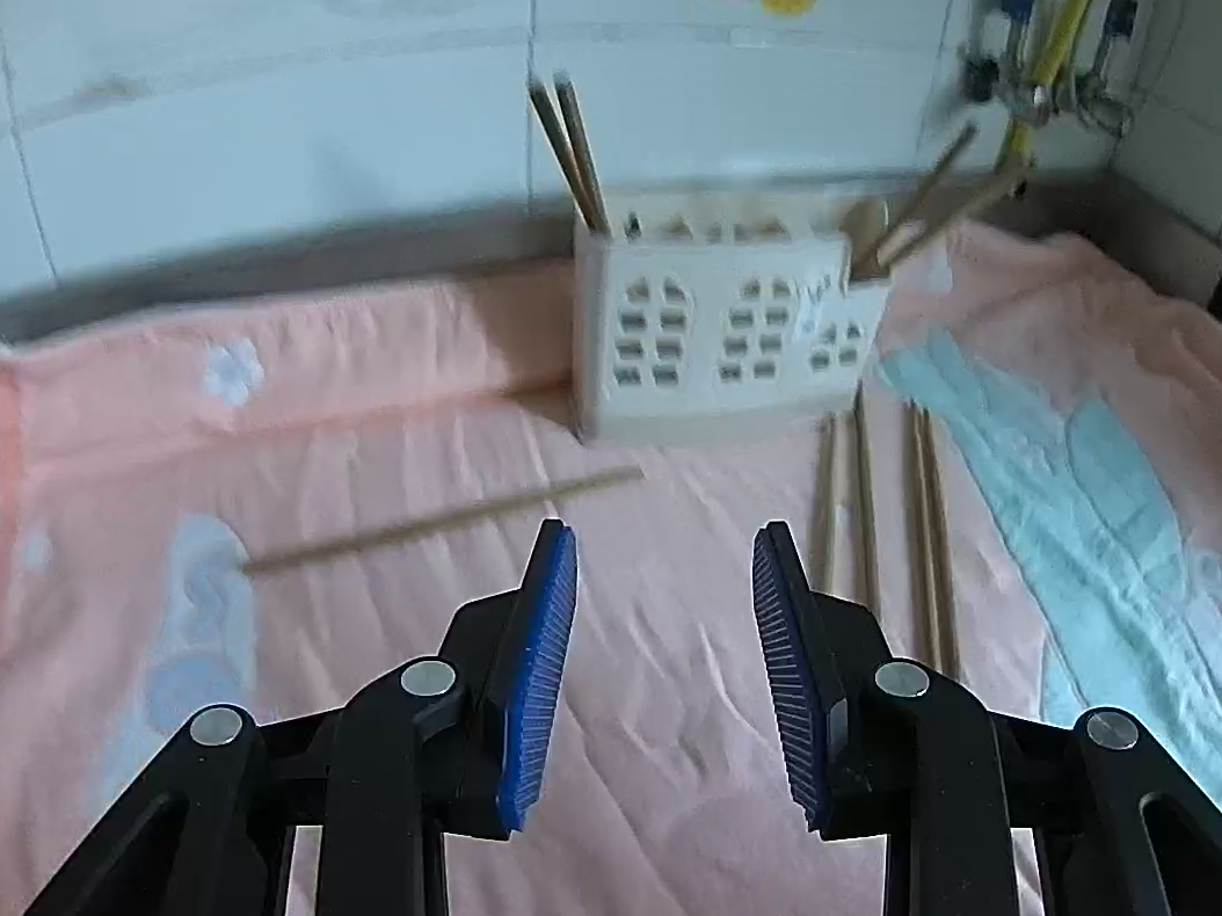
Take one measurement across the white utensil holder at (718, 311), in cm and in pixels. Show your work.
Real span: about 14.8 cm
Edge pixels: (732, 193), (732, 431)
Apparent span = 431 - 193 = 238 px
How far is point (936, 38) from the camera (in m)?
0.50
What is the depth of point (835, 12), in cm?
45.7
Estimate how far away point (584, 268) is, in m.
0.38
